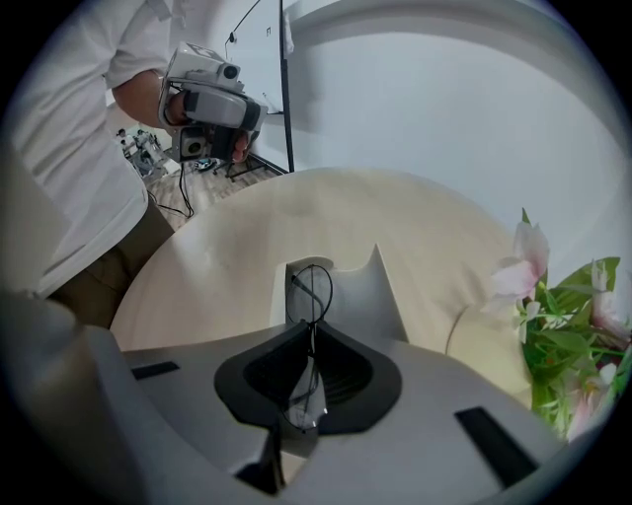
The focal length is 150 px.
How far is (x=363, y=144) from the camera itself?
778 millimetres

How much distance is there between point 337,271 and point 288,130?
102.8 cm

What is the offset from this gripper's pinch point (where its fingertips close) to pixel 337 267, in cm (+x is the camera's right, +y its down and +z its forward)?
(3.1, -3.3, 6.3)

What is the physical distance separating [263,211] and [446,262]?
0.962ft

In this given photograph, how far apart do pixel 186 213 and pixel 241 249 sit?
1938 millimetres

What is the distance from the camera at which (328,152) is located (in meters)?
1.025

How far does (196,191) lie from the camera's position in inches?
65.81

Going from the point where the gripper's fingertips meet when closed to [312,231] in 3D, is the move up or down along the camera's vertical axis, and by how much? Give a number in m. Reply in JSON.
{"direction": "up", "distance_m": 0.079}

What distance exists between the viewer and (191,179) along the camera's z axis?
1953 mm

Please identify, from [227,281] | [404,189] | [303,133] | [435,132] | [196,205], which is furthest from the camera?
[196,205]

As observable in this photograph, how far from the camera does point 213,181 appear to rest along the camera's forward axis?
1.787 meters

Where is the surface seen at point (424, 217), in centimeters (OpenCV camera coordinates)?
(19.9, -6.0, 23.9)

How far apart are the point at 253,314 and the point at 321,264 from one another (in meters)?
0.089

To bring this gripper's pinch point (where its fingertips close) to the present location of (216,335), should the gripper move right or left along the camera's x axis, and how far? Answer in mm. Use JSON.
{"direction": "left", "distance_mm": 92}

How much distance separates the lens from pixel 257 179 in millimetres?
1721

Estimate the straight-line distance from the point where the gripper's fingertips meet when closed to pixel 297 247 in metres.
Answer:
0.103

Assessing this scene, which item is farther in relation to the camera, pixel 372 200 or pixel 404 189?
pixel 404 189

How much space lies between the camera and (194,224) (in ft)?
0.713

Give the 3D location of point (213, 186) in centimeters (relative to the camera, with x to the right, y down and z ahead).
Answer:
(-137.9, -85.2, 170.1)

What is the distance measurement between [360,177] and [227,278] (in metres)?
0.341

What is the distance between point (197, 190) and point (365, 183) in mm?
2322

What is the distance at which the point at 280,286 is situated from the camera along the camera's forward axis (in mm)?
148

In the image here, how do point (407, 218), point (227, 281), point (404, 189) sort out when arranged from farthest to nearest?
point (404, 189), point (407, 218), point (227, 281)

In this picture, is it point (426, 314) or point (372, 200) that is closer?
point (426, 314)

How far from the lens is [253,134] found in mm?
139

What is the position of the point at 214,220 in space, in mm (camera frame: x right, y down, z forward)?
(-171, -50, 222)

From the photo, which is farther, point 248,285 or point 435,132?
point 435,132
